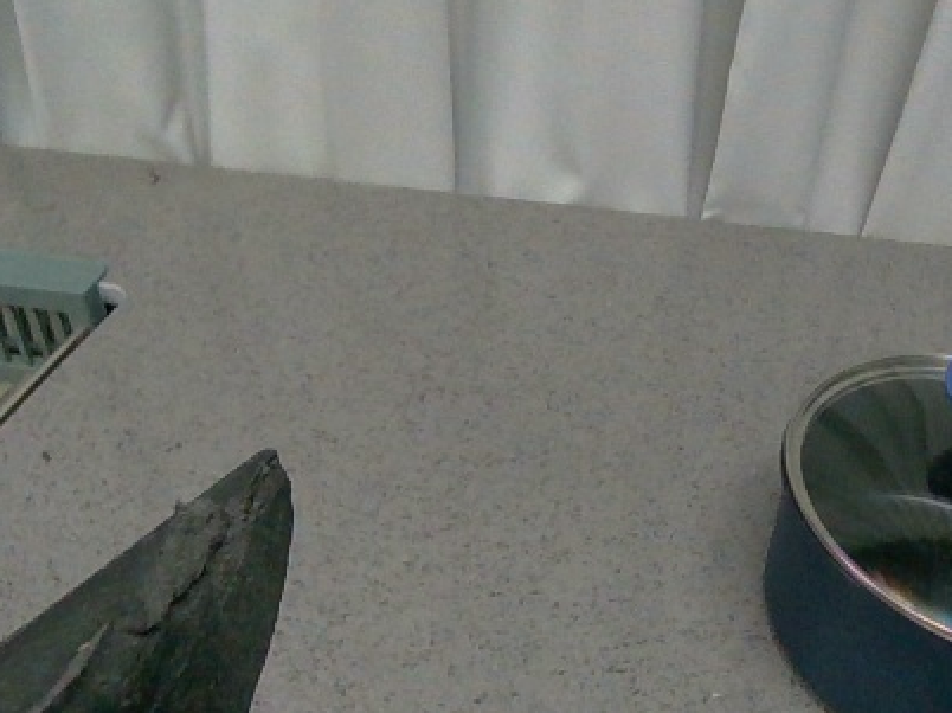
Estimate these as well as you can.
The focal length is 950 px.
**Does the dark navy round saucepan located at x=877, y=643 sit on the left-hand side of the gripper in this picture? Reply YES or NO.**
NO

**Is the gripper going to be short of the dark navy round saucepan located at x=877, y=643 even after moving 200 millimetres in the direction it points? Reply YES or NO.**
NO

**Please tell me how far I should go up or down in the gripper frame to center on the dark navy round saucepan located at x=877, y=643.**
down 209 millimetres

